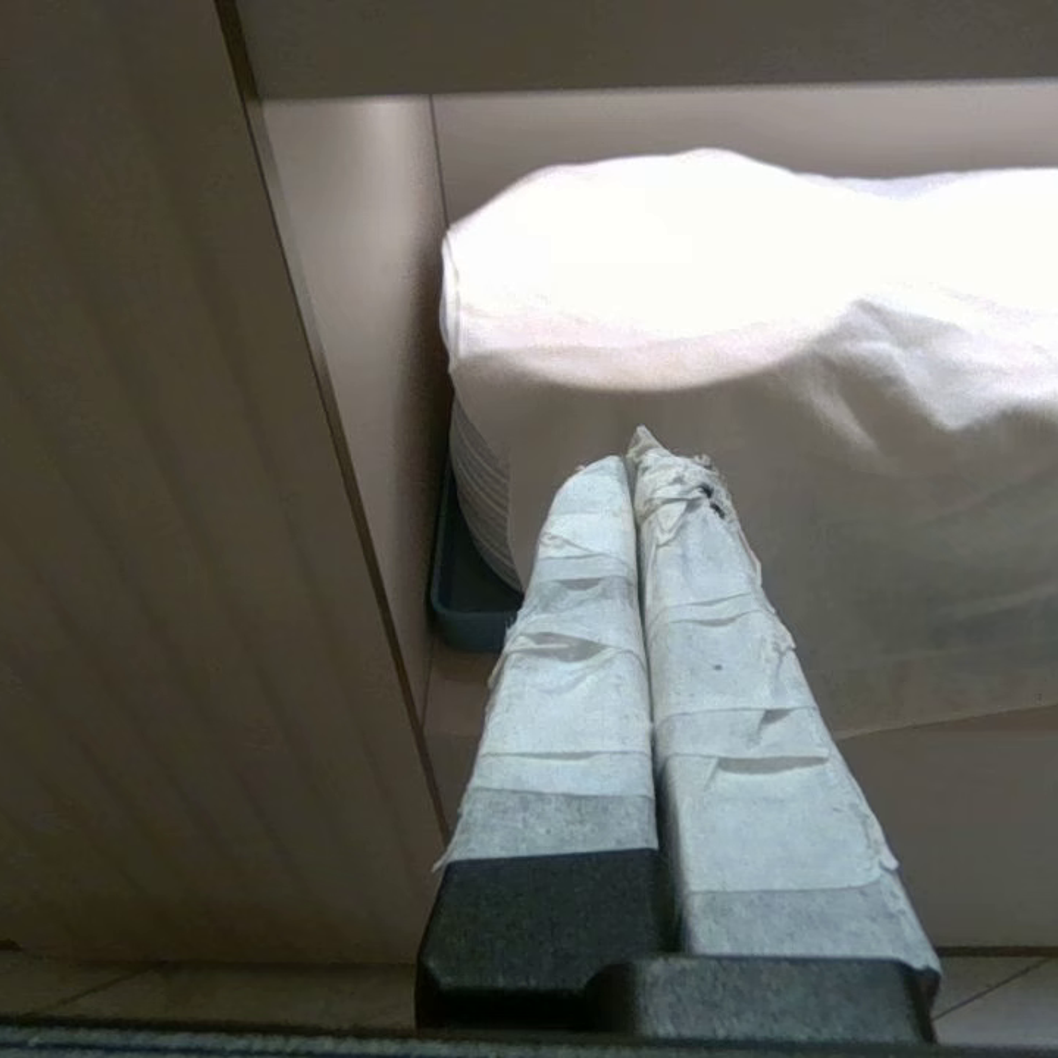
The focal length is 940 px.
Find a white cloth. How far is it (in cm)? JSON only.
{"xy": [1007, 443], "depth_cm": 47.9}
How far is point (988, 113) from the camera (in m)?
0.627
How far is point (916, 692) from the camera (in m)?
0.565
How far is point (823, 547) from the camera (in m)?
0.522
